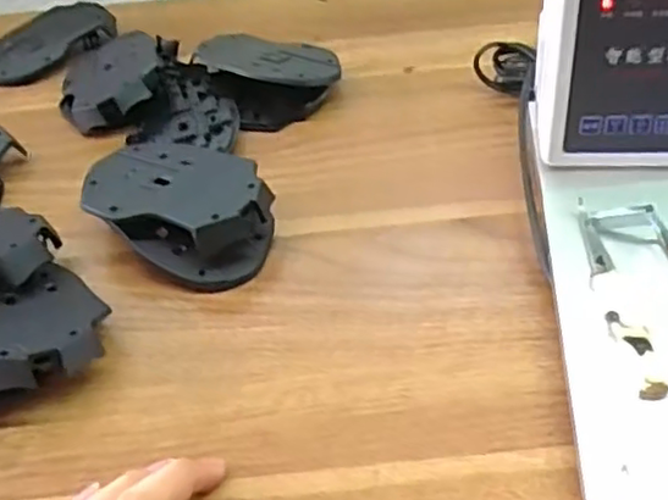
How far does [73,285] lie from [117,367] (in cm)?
6.4

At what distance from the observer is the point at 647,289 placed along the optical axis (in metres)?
0.35

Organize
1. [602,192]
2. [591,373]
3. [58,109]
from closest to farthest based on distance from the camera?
[591,373] < [602,192] < [58,109]

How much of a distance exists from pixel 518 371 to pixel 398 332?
6.0 centimetres

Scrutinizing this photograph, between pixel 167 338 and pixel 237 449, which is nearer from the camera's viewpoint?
pixel 237 449

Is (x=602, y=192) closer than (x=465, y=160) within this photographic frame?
Yes

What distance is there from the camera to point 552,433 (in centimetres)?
33.6

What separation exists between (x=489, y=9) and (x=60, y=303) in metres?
0.42

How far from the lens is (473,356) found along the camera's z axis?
37.0 centimetres

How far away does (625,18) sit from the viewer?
0.37 metres

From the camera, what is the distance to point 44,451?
0.36 metres

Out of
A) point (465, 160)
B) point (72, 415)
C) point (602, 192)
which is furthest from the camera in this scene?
point (465, 160)

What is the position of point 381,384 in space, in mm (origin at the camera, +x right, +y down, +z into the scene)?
(22, 62, 363)

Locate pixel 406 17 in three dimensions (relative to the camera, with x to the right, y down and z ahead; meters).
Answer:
(0.060, -0.193, 0.654)

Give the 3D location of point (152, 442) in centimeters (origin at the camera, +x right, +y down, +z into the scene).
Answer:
(-8.1, 8.5, 35.2)

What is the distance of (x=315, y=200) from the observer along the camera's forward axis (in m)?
0.48

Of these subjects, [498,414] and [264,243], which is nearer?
[498,414]

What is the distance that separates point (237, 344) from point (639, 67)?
0.796 ft

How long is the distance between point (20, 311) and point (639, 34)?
1.094ft

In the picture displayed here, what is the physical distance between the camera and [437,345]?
377 mm

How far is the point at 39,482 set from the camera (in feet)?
1.14

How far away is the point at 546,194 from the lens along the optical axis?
41.8 centimetres

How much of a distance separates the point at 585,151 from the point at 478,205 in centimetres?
6.9
